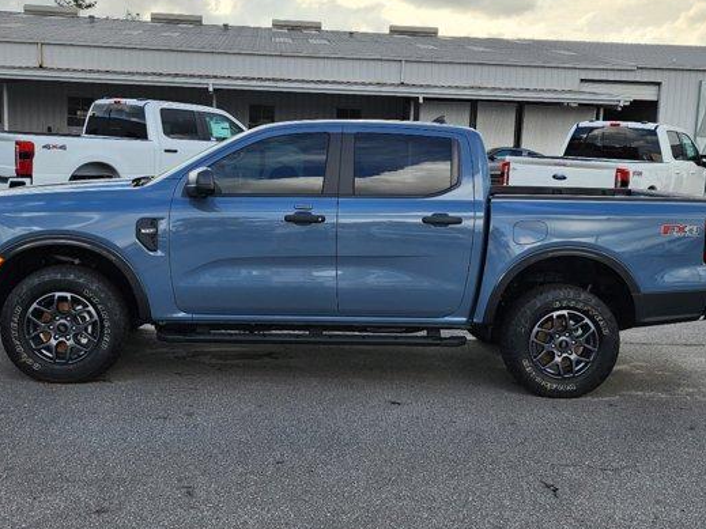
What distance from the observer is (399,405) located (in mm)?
5045

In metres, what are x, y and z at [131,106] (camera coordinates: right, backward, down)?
(-3.57, -12.27, -2.54)

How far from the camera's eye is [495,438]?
14.8 feet

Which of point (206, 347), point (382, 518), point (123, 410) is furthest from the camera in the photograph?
point (206, 347)

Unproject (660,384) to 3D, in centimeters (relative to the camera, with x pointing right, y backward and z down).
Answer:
(225, -570, 87)

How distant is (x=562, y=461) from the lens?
4227 millimetres

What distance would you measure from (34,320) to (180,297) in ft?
3.22

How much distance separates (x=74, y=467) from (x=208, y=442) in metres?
0.72

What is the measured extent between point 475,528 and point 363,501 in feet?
1.77

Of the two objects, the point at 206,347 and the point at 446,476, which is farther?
the point at 206,347

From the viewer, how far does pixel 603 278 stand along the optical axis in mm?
5446

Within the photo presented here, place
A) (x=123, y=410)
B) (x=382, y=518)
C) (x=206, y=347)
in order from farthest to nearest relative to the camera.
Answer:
1. (x=206, y=347)
2. (x=123, y=410)
3. (x=382, y=518)

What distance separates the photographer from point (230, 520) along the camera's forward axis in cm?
346

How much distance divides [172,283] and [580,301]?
272cm

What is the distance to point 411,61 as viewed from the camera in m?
29.4

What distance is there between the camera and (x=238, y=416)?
4743mm

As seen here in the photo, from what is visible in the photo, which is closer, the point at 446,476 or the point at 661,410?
the point at 446,476

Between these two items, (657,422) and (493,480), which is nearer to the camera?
(493,480)

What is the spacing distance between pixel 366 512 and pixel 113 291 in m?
2.48

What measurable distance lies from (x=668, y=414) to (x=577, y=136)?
29.3ft

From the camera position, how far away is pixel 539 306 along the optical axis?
515 centimetres

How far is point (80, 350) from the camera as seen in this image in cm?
515

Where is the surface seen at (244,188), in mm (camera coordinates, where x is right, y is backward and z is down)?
(-730, -5139, -511)
